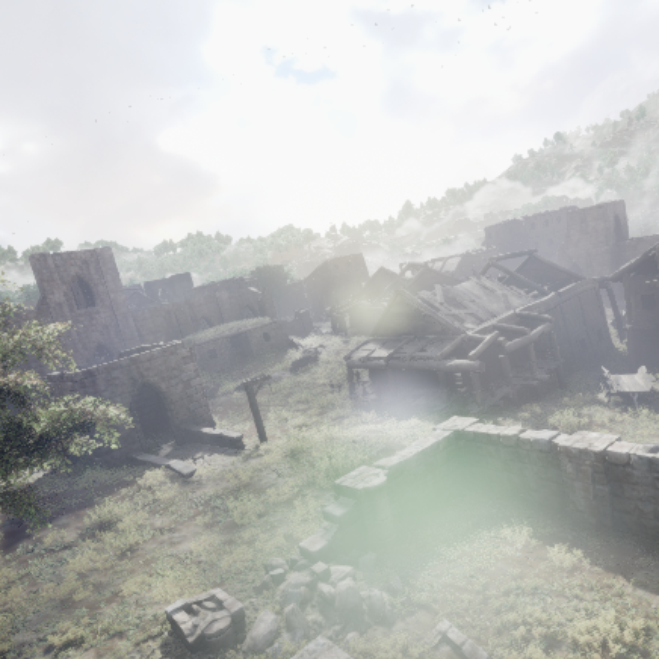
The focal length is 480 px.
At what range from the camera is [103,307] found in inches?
1764

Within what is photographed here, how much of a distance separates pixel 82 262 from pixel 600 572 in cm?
4451

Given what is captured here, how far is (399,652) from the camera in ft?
32.1

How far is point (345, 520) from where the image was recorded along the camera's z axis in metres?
13.7

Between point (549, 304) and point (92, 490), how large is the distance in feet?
89.4

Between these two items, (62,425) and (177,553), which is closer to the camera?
(62,425)

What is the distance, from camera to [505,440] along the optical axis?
1520cm

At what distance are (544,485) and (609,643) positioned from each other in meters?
5.90

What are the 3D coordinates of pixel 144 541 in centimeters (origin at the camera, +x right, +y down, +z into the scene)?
(-615, 722, 1672)

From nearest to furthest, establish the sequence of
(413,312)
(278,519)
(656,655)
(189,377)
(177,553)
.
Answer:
(656,655)
(177,553)
(278,519)
(189,377)
(413,312)

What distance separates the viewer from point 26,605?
1411 cm

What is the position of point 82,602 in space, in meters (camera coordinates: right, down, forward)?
(-6.79, 7.64, 13.89)

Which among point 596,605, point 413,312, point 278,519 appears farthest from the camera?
point 413,312

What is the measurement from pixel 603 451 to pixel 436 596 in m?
6.01

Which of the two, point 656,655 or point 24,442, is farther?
point 24,442

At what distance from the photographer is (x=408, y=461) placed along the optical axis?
15346mm

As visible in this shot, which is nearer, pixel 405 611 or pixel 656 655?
pixel 656 655

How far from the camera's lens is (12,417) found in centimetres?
1204

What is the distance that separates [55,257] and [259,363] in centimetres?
1857

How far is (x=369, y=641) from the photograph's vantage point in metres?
10.3

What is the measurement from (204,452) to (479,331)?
633 inches

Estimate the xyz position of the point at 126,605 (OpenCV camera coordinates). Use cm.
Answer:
(-535, 740, 1318)

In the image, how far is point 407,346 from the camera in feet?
95.8
